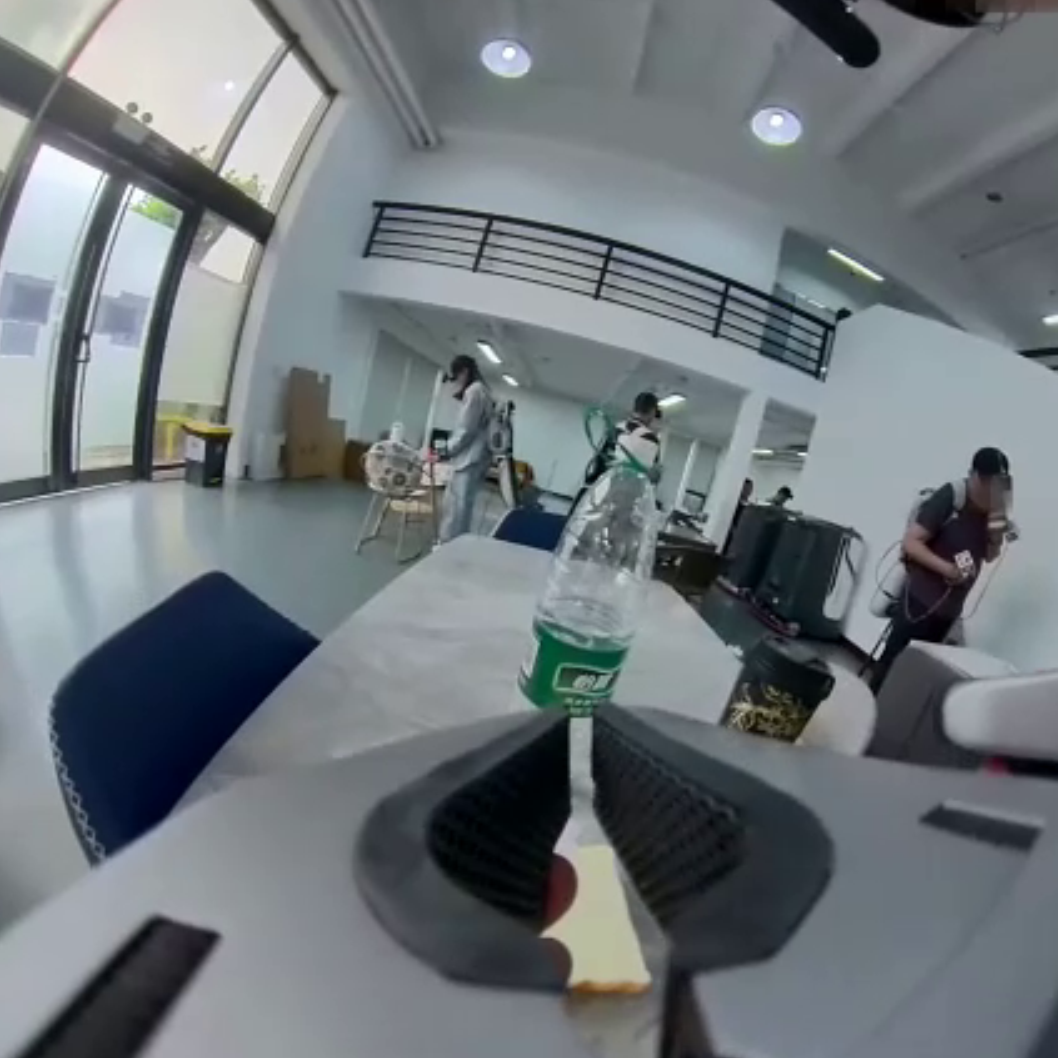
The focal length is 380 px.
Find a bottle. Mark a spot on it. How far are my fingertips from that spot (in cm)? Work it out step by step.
Where the fingertips would meet: pixel (601, 693), depth ≈ 11.0 cm
Bottle: pixel (586, 619), depth ≈ 28.4 cm
Ahead = object depth - fingertip depth = 28.4 - 11.0 = 17.4 cm
Right of the fingertips ≈ 0.0 cm
Down from the fingertips ≈ 2.3 cm
Straight-line distance = √(ahead² + right² + down²) = √(17.4² + 0.0² + 2.3²) = 17.6 cm
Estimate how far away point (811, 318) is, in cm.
403.6
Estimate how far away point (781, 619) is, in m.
3.044
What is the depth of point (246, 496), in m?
2.827
